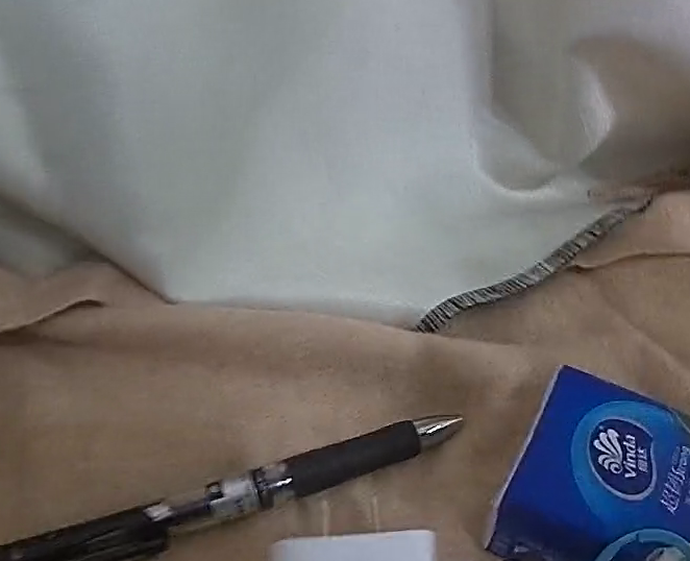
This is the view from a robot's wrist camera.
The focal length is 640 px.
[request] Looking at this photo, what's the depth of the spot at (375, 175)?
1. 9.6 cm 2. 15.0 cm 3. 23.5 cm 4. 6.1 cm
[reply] 3
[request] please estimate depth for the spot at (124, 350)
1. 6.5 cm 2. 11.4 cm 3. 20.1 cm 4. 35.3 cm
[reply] 3
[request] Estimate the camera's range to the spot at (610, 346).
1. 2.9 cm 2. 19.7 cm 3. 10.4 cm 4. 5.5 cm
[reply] 2
